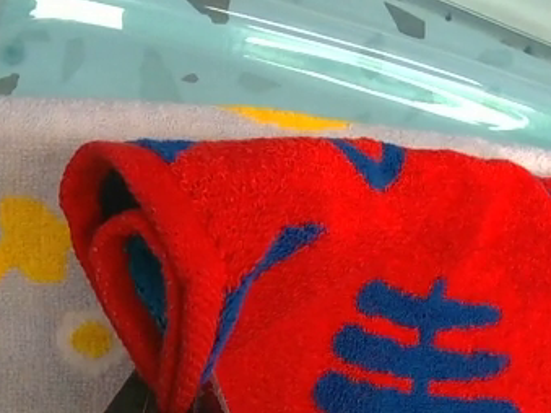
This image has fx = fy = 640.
Query: how far away is point column 268, row 350 from the camera in this shot
(in cm) A rough figure will do.
Result: Maybe 18cm.
Query: Give an estimate of the distance between point column 257, row 270 and point column 532, row 160. (in cm) A rough figure will do.
Result: It's about 11cm.
Query: Depth to point column 91, row 293, please. (in cm) A rough figure will do.
Result: That's 16cm.
Query: checking depth order, point column 520, row 152 or point column 257, row 270 nearer the camera?
Result: Point column 257, row 270, by the look of it.
Query: Say which is more distant from the camera: point column 532, row 160 or point column 56, row 199.
Result: It's point column 532, row 160.
Query: Depth to point column 387, row 148, please. (in cm) A rough figure will do.
Result: 19cm, roughly.
